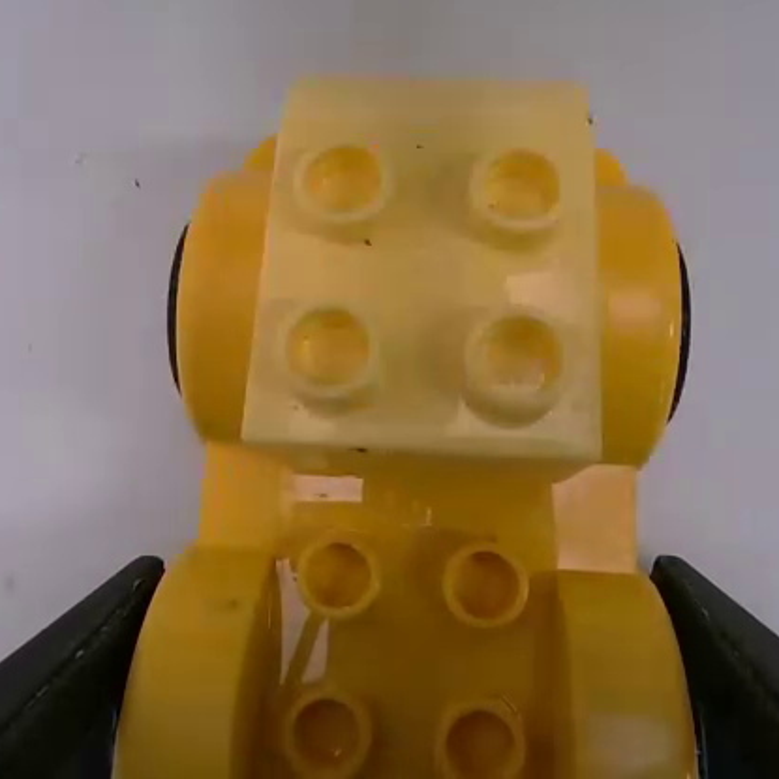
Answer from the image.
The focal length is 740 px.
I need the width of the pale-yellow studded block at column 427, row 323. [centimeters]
3.3 centimetres.
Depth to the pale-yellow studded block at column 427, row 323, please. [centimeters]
7.0 centimetres.
